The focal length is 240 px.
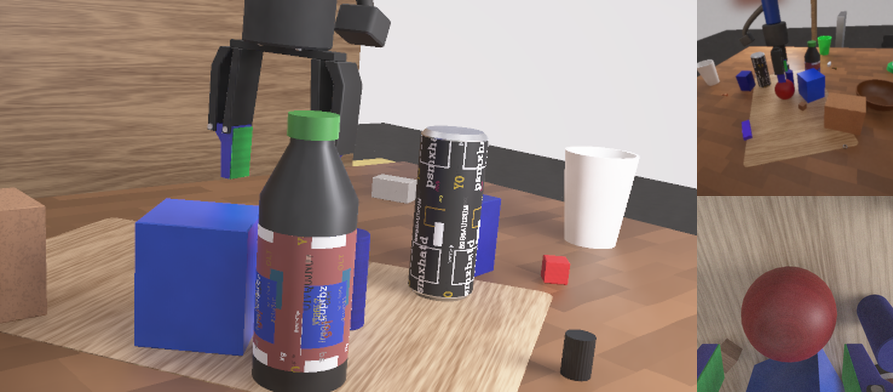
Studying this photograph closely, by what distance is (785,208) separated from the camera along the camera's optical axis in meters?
0.18

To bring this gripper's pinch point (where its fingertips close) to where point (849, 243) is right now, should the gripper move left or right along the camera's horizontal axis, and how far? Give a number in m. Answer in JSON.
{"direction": "right", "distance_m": 0.052}

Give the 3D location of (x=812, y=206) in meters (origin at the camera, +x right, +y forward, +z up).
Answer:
(0.014, 0.183, 0.068)

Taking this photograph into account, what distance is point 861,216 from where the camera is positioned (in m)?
0.18

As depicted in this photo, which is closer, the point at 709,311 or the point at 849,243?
the point at 849,243

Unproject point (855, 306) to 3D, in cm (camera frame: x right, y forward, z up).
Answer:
(5.5, 21.3, -1.1)

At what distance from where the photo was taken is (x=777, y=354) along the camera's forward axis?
15.5 cm

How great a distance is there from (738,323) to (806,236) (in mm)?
103

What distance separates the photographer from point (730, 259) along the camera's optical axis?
202 mm

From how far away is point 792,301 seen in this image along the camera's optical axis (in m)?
0.14

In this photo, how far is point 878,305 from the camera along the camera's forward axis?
0.609 ft

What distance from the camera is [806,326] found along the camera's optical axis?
0.478 feet

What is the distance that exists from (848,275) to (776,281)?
77mm

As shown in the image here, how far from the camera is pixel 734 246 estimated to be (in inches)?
7.79

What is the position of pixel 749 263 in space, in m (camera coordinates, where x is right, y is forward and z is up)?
(-0.038, 0.203, 0.026)

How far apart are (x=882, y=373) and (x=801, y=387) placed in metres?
0.09

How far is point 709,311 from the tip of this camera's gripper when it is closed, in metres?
0.12

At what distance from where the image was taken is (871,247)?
19.2cm

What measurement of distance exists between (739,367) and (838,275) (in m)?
0.14

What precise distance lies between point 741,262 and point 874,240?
0.11m

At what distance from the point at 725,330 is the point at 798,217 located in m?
0.13
